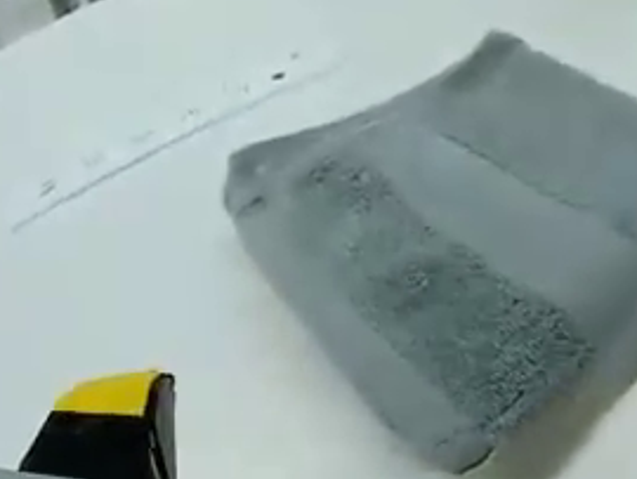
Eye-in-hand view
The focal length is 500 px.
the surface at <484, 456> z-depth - 12.5 centimeters.
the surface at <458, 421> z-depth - 13.2 centimeters.
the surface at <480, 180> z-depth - 19.2 centimeters.
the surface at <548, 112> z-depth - 21.0 centimeters.
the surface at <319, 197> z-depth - 20.7 centimeters.
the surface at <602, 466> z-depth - 13.8 centimeters.
